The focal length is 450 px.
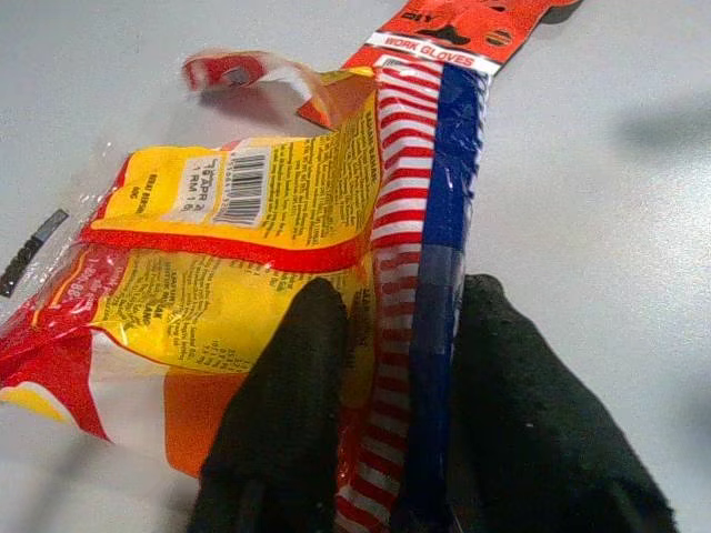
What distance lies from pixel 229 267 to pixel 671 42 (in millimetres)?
149

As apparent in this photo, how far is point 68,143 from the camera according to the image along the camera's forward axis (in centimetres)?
17.1

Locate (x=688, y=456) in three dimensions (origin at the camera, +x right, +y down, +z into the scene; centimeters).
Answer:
(6.5, 3.7, 8.8)

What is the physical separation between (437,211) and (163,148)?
0.10 m

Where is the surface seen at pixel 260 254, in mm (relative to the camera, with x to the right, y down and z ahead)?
(-26, -4, 123)

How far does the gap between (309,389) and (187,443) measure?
0.166ft

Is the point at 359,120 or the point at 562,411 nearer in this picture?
the point at 562,411

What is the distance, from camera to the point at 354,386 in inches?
3.57

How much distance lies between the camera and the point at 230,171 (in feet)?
0.46

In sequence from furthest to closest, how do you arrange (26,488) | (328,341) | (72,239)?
(72,239) > (26,488) > (328,341)

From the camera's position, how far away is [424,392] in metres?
0.08

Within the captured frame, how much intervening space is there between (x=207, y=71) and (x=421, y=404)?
0.14 meters

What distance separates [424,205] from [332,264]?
3.2cm

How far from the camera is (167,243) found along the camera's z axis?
129mm

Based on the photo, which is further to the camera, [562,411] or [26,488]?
[26,488]

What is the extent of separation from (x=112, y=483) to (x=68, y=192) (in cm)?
9.9

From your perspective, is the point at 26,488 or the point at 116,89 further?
the point at 116,89

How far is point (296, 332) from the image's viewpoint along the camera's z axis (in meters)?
0.08

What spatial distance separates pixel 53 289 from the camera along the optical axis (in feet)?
0.42

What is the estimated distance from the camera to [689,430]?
90mm

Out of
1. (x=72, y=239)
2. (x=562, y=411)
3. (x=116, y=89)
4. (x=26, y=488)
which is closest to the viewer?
(x=562, y=411)

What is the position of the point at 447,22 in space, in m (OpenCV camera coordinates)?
(0.030, -0.081, 0.147)

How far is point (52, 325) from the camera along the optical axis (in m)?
0.12
